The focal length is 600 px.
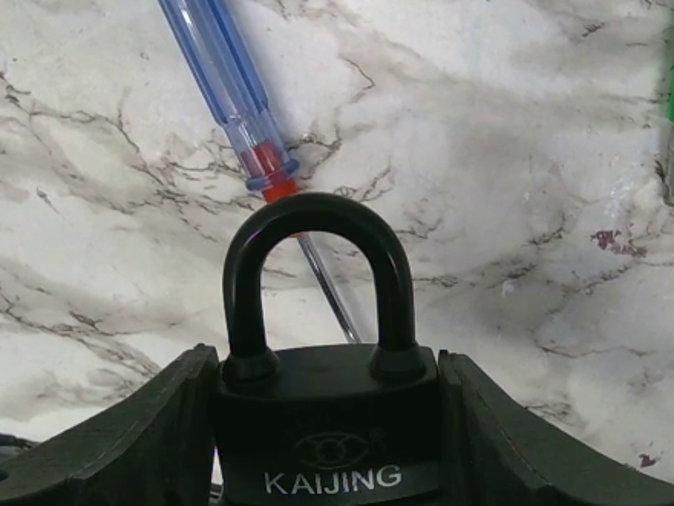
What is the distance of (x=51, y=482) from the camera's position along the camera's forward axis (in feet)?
0.223

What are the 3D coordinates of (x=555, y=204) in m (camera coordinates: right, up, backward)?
(0.093, 0.020, -0.253)

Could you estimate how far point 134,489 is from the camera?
8.4 cm

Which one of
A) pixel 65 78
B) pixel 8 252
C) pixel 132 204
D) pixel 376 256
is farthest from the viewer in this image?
pixel 8 252

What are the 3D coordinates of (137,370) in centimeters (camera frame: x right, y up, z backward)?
(-10.9, -6.4, -32.8)

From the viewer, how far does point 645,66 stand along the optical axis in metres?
0.225

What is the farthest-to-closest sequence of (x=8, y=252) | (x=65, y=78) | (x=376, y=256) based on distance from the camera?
(x=8, y=252)
(x=65, y=78)
(x=376, y=256)

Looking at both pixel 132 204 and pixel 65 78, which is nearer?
pixel 65 78

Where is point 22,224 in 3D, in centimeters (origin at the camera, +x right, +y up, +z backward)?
(-15.2, 1.3, -29.6)

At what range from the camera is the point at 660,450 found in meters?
0.302

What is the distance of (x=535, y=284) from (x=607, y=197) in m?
0.049

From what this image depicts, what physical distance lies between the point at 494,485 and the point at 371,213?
0.061 m

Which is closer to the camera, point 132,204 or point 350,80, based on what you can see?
point 350,80

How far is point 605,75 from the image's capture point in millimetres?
228

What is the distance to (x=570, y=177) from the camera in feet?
0.810

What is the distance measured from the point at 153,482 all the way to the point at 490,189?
7.78 inches

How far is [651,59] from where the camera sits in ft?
0.733

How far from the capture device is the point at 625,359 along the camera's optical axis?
281 mm

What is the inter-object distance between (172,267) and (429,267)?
0.406 feet

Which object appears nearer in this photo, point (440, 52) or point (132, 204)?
point (440, 52)

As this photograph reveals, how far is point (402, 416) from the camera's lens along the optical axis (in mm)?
129

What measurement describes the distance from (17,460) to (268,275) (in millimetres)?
211

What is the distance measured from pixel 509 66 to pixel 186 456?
18.9 cm
